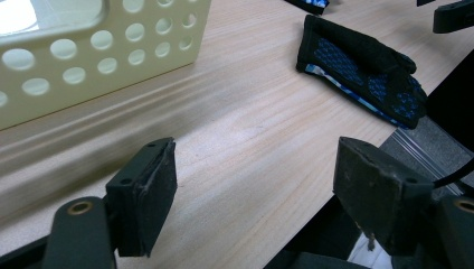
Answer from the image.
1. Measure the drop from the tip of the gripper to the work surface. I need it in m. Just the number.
0.024
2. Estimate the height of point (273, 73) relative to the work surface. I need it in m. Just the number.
0.000
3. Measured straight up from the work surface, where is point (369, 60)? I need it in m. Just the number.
0.016
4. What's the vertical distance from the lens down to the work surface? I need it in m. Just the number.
0.119
